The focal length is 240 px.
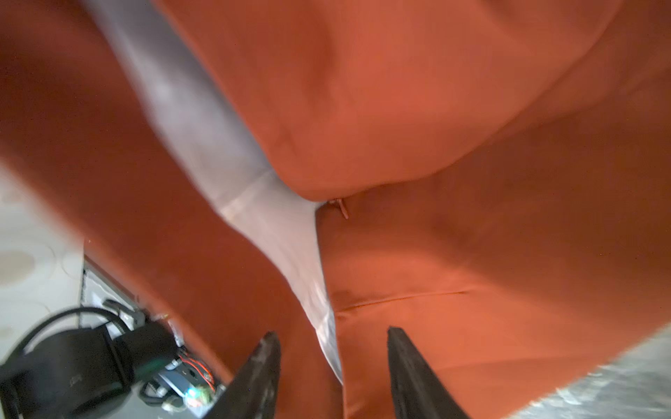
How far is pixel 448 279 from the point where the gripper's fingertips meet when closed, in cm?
8.9

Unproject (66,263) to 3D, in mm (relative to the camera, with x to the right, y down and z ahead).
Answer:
(-519, 100, 456)

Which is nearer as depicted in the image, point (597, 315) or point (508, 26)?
point (508, 26)

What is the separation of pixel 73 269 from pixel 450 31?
27.56 inches

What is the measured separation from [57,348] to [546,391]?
1.368 feet

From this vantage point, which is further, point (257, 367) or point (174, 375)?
point (174, 375)

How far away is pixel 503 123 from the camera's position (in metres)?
0.12

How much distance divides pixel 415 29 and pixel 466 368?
0.18 meters

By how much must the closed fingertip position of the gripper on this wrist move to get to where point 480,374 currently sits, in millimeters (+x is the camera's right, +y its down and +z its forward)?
(92, 47, 53)

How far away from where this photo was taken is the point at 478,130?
117mm

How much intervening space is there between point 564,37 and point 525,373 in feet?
0.55

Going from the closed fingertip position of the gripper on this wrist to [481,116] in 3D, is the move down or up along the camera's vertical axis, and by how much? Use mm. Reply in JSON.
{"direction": "up", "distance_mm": 91}

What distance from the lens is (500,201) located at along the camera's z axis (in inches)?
5.59

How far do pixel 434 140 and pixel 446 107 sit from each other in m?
0.02

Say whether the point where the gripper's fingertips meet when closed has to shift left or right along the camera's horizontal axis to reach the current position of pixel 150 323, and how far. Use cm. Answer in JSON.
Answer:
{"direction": "left", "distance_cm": 25.3}

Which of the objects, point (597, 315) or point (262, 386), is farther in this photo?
point (597, 315)

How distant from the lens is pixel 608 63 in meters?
0.10

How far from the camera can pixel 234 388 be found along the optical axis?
65 millimetres

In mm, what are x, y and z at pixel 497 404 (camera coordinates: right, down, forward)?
(102, 114, 146)

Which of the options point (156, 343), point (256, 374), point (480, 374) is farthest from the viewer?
point (156, 343)

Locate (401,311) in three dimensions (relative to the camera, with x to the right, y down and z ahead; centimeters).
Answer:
(4.4, 6.3, 15.3)

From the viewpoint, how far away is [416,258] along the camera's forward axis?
6.03 inches

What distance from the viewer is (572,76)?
0.359ft

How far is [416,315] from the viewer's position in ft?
0.50

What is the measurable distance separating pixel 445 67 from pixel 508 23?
2.8 cm

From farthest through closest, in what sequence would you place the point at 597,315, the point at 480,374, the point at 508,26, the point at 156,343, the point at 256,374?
the point at 156,343, the point at 480,374, the point at 597,315, the point at 508,26, the point at 256,374

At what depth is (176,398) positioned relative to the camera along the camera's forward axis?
1.063 ft
